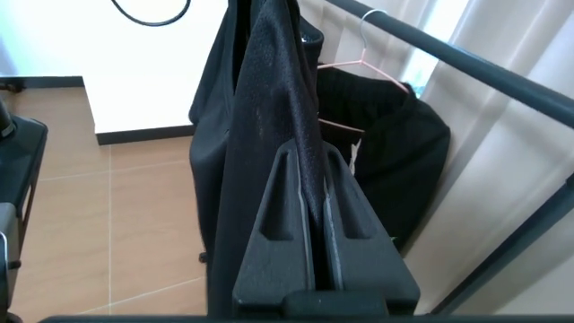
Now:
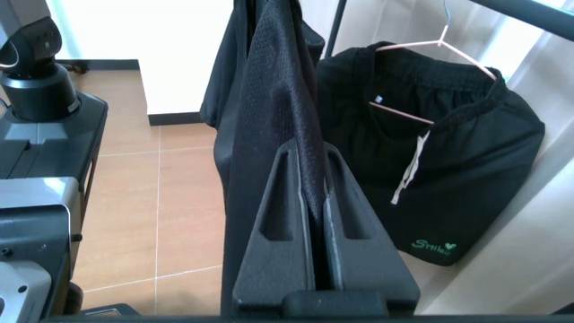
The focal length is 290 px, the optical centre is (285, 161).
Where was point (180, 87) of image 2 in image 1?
[130, 104]
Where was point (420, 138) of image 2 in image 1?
[353, 146]
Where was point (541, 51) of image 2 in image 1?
[441, 70]
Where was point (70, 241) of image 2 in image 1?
[7, 269]
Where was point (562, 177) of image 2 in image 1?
[468, 172]
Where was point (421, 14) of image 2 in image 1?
[350, 35]
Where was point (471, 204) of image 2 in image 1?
[402, 201]
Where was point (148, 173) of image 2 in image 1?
[98, 195]
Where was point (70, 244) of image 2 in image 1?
[7, 272]
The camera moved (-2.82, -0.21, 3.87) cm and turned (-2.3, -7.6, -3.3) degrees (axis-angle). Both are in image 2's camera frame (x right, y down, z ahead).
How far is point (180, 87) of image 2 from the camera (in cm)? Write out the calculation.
In image 1: (130, 104)
Lens distortion: small
Corrected for the turn = (130, 104) rotated by (2.3, 7.6, 3.3) degrees = (179, 88)
Parallax in x = 179 - 180 = -1 px, too small to triangulate
Depth by eye ≈ 186.4 cm
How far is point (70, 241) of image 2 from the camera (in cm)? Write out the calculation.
In image 1: (7, 269)
Lens distortion: small
Corrected for the turn = (7, 269) rotated by (2.3, 7.6, 3.3) degrees = (71, 232)
Parallax in y = 232 - 241 = -9 px, too small to triangulate
Depth by eye ≈ 36.5 cm
